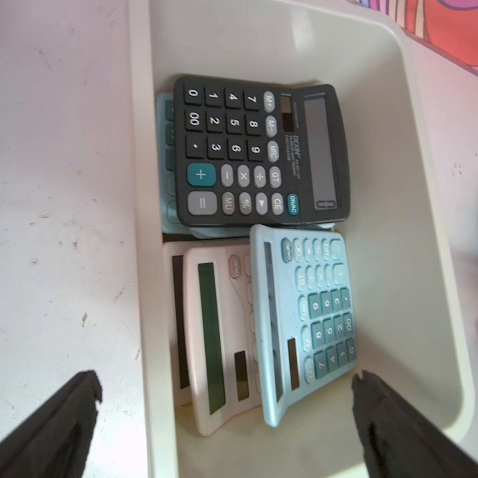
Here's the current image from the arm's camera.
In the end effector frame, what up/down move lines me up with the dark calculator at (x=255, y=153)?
In the gripper's frame, the dark calculator at (x=255, y=153) sits relative to its pointing line, up or down, at 31 mm up.
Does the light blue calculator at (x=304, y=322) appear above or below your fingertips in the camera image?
In the camera image, the light blue calculator at (x=304, y=322) is above the fingertips.
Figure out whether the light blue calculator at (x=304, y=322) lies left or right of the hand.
The light blue calculator at (x=304, y=322) is positioned to the gripper's right.
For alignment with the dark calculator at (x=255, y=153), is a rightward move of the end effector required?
Yes.
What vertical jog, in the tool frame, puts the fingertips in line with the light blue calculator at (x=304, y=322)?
For the arm to point straight at the light blue calculator at (x=304, y=322), its up/down shift in the gripper's own frame is 75 mm down.
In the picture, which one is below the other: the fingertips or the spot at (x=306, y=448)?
The spot at (x=306, y=448) appears below the fingertips in the picture.
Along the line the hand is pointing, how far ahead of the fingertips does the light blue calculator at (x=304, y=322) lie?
The forward distance from the fingertips along the gripper's pointing direction to the light blue calculator at (x=304, y=322) is 106 mm.
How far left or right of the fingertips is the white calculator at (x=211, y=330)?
The side offset from the fingertips to the white calculator at (x=211, y=330) works out to 9 mm to the left.
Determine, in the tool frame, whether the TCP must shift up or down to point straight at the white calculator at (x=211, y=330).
To aim directly at the white calculator at (x=211, y=330), the end effector must shift, in its own frame, down.
